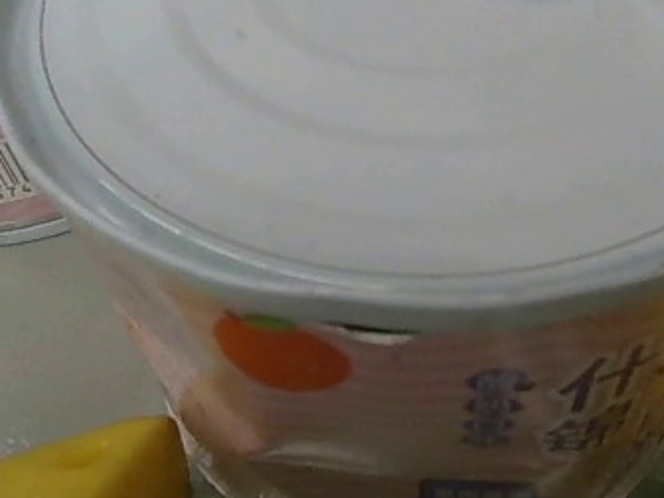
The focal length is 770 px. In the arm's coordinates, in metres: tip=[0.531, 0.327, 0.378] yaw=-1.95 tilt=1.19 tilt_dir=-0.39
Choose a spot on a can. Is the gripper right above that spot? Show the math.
Can: at (433, 149)
Going straight down, the gripper lands at: (428, 451)
Offset right in the image: about 0.000 m
Offset up in the image: about -0.002 m
Image right, in the arm's axes = (cos(yaw), sin(yaw)) = (cos(-1.95), sin(-1.95)) = (-0.370, -0.929)
Image up, in the arm's axes = (-sin(yaw), cos(yaw)) = (0.929, -0.370)
Move = offset right * image right + offset up * image up = 0.000 * (-0.370, -0.929) + (-0.002) * (0.929, -0.370) = (-0.002, 0.001) m
Target = tip + move = (0.531, 0.327) + (-0.002, 0.001) = (0.529, 0.328) m
Distance to move = sqrt((-0.002)^2 + 0.001^2) = 0.002 m
Lined up (within 0.02 m)? 0.002 < 0.02, so yes
